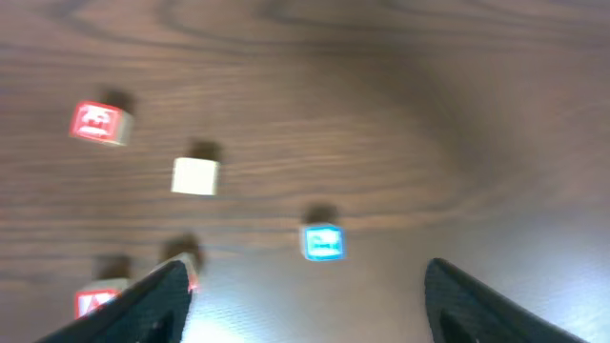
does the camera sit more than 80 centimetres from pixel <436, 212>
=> no
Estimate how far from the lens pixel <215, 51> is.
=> around 31.3 centimetres
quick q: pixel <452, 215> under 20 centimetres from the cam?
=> no
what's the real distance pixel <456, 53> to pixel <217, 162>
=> around 29.8 centimetres
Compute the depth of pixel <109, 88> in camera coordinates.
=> around 29.4 centimetres
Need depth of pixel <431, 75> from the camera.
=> around 35.3 centimetres
